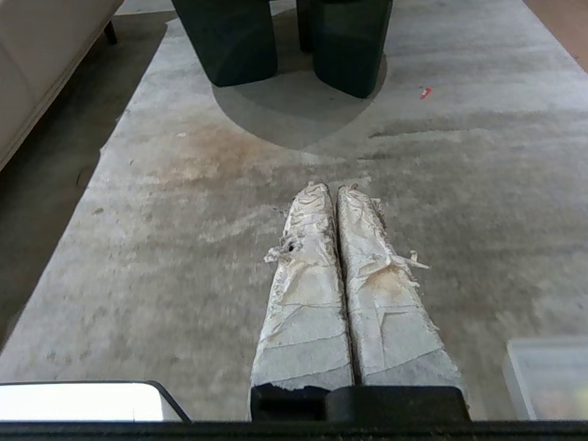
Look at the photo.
(1) Let me know the depth of the spot at pixel (x=429, y=274).
Solution: Approx. 79.7 cm.
(2) Are the camera and the box at (x=582, y=376) less than 100 cm apart? Return a boolean.
Solution: True
(3) Please report the distance between the lens and the spot at pixel (x=201, y=194).
Solution: Approx. 101.5 cm.
(4) How far into the scene is the spot at pixel (x=587, y=105), counting from the camera?
Solution: Approx. 110.3 cm.
(5) Tell me if the spot at pixel (x=104, y=319) is nearer to the camera than 100 cm. Return a boolean.
Solution: True
(6) Work out how far the spot at pixel (x=527, y=89) is from the camera's viewpoint.
Solution: Approx. 117.7 cm.
(7) The spot at pixel (x=484, y=356) — depth?
Solution: Approx. 68.2 cm.
